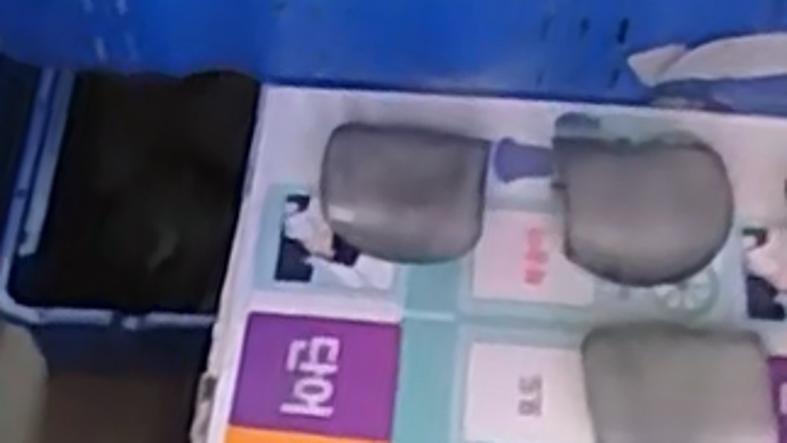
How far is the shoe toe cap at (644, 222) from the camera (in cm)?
81.6
